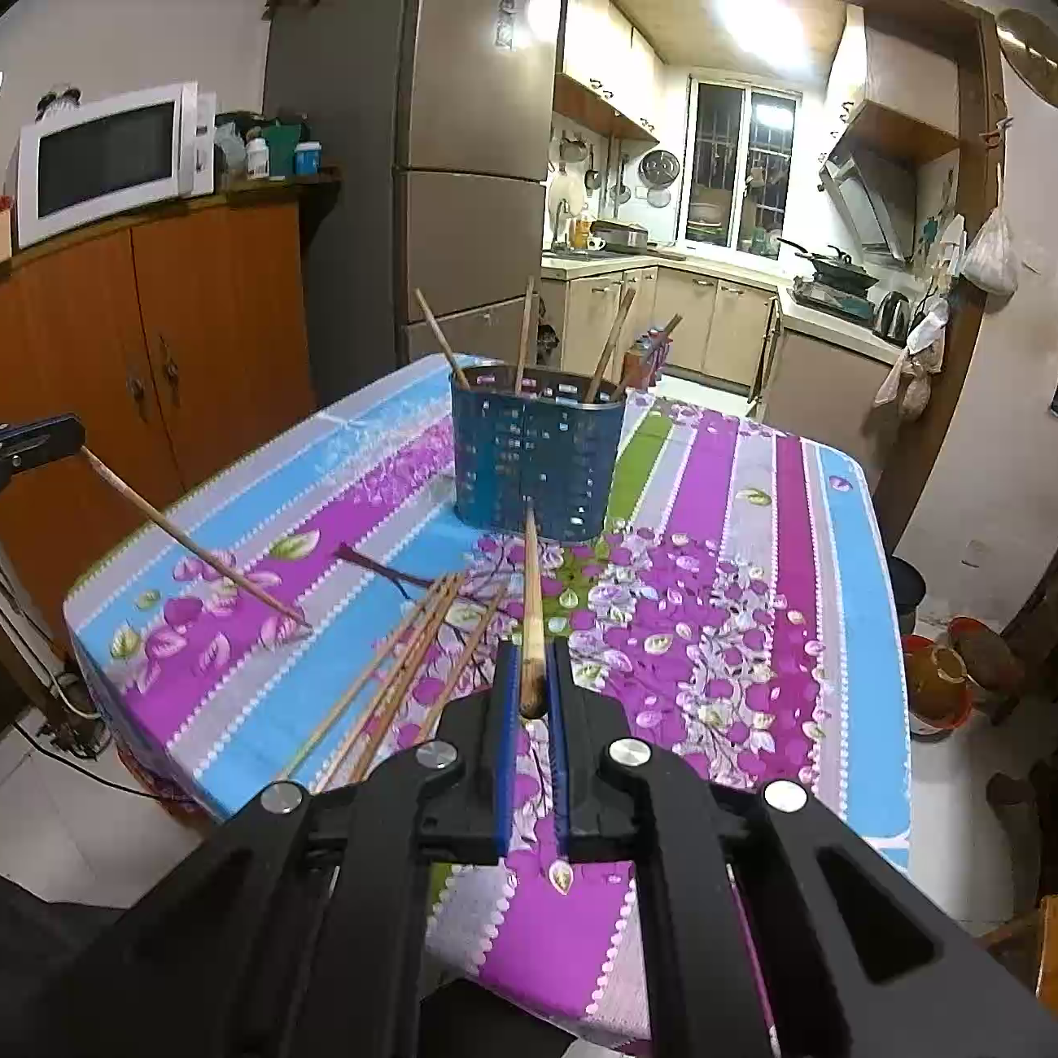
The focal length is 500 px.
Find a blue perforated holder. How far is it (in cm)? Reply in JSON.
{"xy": [540, 446], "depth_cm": 41.1}
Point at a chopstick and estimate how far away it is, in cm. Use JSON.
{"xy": [459, 373], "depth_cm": 42.2}
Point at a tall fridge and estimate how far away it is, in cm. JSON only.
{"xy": [405, 126], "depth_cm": 73.3}
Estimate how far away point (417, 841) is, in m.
0.062
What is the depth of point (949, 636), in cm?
122.3
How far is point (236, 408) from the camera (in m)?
0.936
